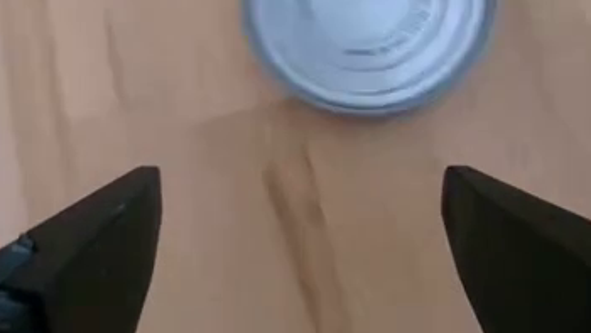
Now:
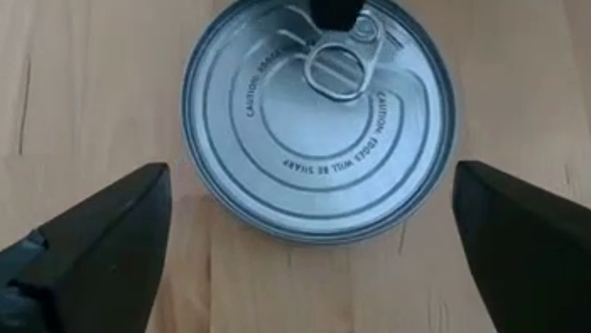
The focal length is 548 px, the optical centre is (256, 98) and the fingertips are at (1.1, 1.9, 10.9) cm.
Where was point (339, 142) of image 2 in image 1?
[392, 22]
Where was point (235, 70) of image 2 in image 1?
out of view
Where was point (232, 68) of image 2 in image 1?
out of view
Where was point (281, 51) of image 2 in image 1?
out of view
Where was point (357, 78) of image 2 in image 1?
out of view
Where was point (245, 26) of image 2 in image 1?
out of view
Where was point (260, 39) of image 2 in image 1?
out of view
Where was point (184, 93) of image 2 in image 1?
[245, 18]
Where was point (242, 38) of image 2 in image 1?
out of view
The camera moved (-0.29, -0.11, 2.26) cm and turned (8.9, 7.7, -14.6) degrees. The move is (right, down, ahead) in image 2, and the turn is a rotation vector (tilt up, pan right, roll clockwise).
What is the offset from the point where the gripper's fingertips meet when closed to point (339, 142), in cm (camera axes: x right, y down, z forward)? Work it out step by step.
Same point in image 1: (392, 22)
Lens distortion: small
Corrected for the turn = (392, 22) rotated by (-8.9, -7.7, 14.6) degrees = (320, 134)
Disparity in x = 320 − 339 = -19 px
Pixels from centre = 320 − 256 = 64 px
Depth = (focal length × move right − pixels from centre × move ahead) ÷ disparity = (548 × (-0.29) − 64 × 2.26) ÷ (-19) = (-158.92 − 144.64) ÷ (-19) = -303.56 ÷ (-19) = 16.0 cm
Right of the camera = (x − centre x) × depth ÷ focal length = (339 − 256) × 16.0 ÷ 548 = 2.4 cm
Down from the camera = (y − centre y) × depth ÷ focal length = (142 − 98) × 16.0 ÷ 548 = 1.3 cm
From the fingertips = (right, down, depth) − fingertips = (2.4, 1.3, 16.0) − (1.1, 1.9, 10.9) = (1.3, -0.6, 5.1) cm
Between the fingers? no
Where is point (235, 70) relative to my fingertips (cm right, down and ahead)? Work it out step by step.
Same point in image 1: out of view, so can't triangulate
Depth by eye ≈ 17.4 cm
Right of the camera = (x − centre x) × depth ÷ focal length = (235 − 256) × 17.4 ÷ 548 = -0.7 cm
Down from the camera = (y − centre y) × depth ÷ focal length = (70 − 98) × 17.4 ÷ 548 = -0.9 cm
From the fingertips = (right, down, depth) − fingertips = (-0.7, -0.9, 17.4) − (1.1, 1.9, 10.9) = (-1.8, -2.8, 6.5) cm
Between the fingers? no
